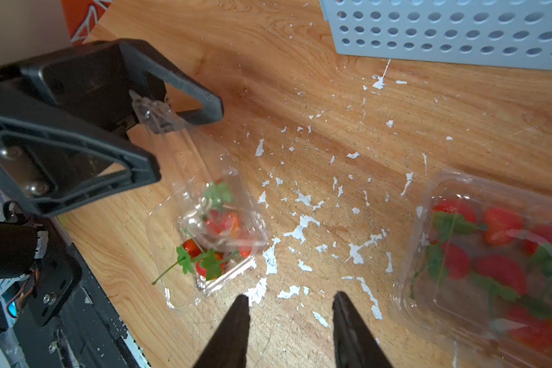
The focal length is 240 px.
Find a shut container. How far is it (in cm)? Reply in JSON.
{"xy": [502, 276], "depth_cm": 17.0}
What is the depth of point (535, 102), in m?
0.196
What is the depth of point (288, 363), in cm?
19.5
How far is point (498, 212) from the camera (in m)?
0.181
